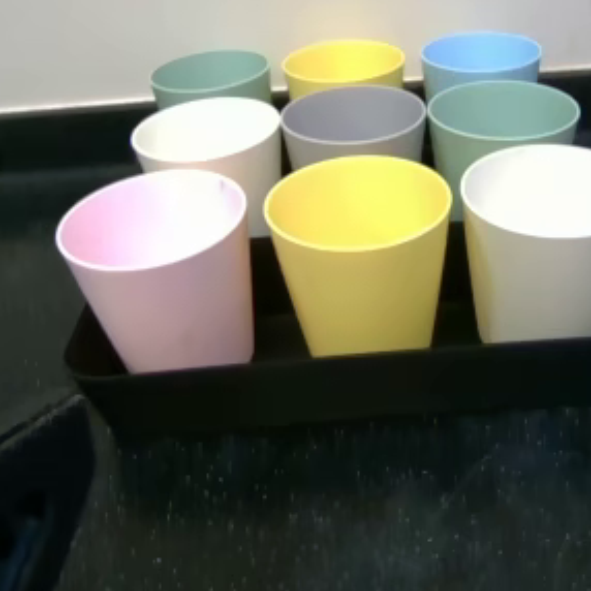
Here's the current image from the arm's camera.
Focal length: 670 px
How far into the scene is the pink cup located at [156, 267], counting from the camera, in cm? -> About 23.6 cm.
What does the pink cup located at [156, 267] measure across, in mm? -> Just about 65 mm.
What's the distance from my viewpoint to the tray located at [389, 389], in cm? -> Estimated at 26.9 cm.
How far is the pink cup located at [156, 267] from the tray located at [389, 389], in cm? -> It comes to 10.2 cm.
